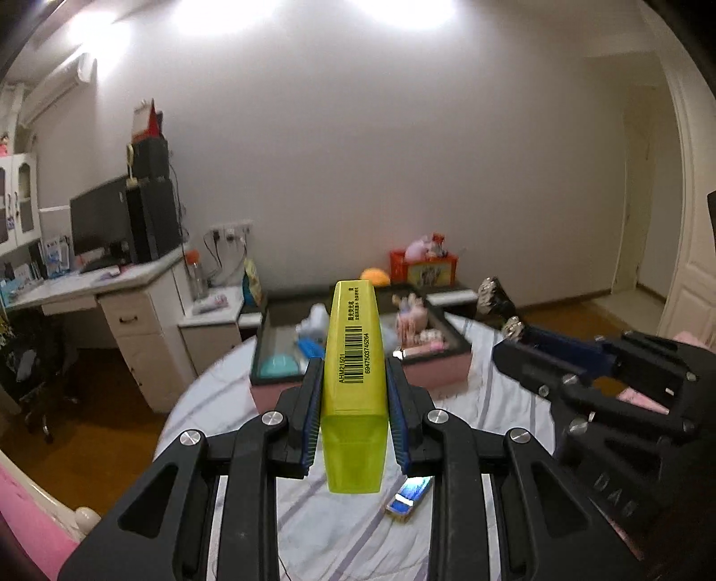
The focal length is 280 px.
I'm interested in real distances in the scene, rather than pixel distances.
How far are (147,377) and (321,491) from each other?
121.1cm

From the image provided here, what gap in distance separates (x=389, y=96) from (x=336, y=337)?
1.519 metres

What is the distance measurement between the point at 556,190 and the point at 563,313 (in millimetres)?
1007

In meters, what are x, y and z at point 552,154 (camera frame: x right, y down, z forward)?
(1.478, -1.029, 1.421)

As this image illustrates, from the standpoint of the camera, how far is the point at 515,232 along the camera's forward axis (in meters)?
1.600

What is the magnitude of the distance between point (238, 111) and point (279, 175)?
0.431 meters

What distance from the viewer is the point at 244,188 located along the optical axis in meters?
1.251

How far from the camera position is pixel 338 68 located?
1.077m

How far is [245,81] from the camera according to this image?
3.349 ft

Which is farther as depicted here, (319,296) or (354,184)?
(354,184)

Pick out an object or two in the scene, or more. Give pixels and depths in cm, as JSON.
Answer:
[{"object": "white desk", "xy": [130, 313], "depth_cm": 84.7}, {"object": "striped white cloth", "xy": [506, 398], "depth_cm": 29.2}, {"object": "yellow highlighter", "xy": [356, 358], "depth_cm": 11.1}]

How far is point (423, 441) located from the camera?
72mm

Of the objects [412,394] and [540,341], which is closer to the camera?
[412,394]

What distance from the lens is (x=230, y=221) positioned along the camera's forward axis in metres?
1.299

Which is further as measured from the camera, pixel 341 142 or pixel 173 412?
pixel 341 142

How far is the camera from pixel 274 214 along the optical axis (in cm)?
132.8

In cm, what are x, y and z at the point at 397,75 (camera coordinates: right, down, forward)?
(25.0, -119.0, 112.9)

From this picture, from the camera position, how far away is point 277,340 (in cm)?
44.9
